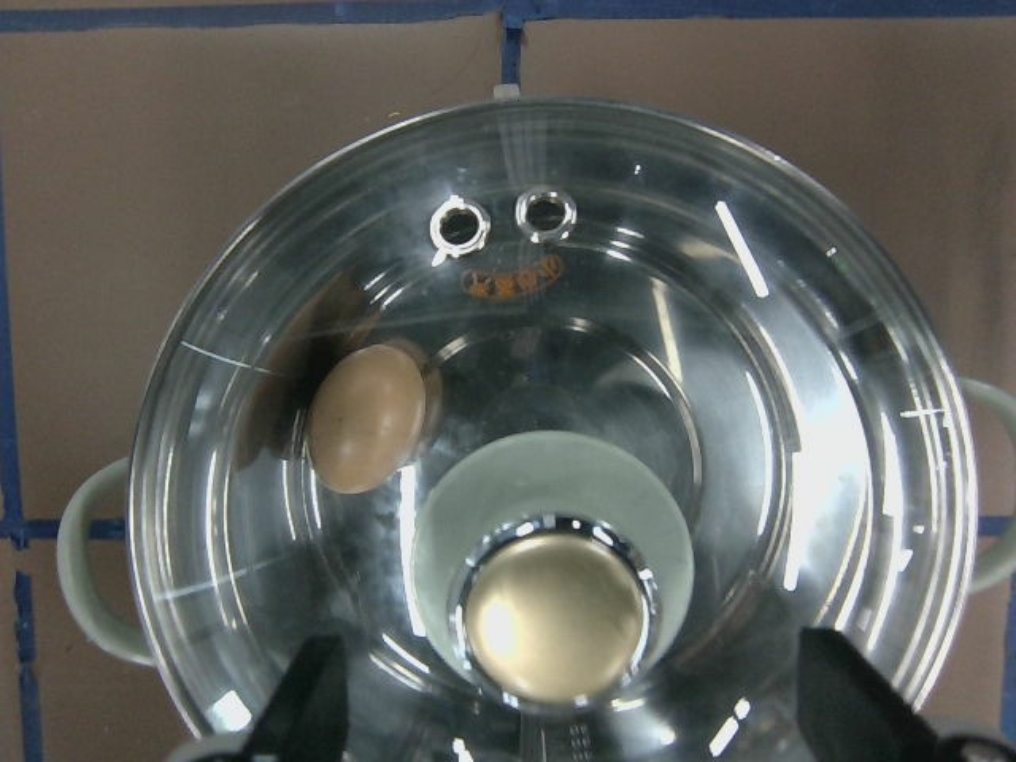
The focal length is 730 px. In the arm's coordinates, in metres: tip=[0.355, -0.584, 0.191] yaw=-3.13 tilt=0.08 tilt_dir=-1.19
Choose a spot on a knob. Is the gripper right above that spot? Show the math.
Knob: pixel (558, 616)
Going straight down, the gripper lands at: (567, 651)
Error right in the image: about -0.002 m
Error up in the image: about 0.012 m
Image right, in the arm's axes = (cos(yaw), sin(yaw)) = (cos(-3.13), sin(-3.13)) = (-1.000, -0.012)
Image up, in the arm's axes = (-sin(yaw), cos(yaw)) = (0.012, -1.000)
Move = error right * image right + error up * image up = -0.002 * (-1.000, -0.012) + 0.012 * (0.012, -1.000) = (0.002, -0.012) m
Target = tip + move = (0.355, -0.584) + (0.002, -0.012) = (0.357, -0.596) m
Length of the move = sqrt(0.002^2 + (-0.012)^2) = 0.012 m
Lined up (within 0.02 m)? 0.012 < 0.02, so yes
